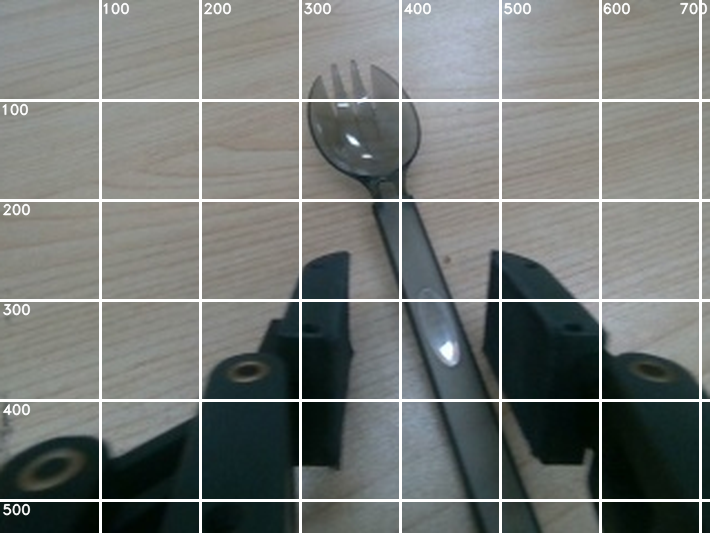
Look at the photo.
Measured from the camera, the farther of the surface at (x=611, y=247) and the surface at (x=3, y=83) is the surface at (x=3, y=83).
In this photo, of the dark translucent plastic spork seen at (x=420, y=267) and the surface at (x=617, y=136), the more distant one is the surface at (x=617, y=136).
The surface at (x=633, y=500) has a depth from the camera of 2.4 inches.
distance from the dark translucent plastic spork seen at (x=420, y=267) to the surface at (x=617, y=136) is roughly 3.2 inches
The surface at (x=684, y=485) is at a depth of 1.9 inches.
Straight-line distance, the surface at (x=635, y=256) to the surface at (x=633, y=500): 3.1 inches.
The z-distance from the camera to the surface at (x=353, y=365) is 4.3 inches.
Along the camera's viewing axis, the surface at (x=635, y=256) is 4.7 inches out.
